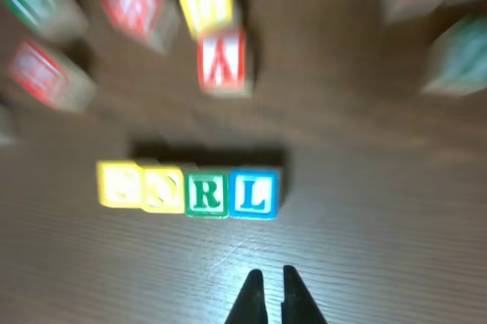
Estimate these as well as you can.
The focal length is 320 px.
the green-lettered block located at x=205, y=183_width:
2.9 centimetres
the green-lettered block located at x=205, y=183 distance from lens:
21.6 centimetres
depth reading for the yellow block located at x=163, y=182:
22.1 centimetres
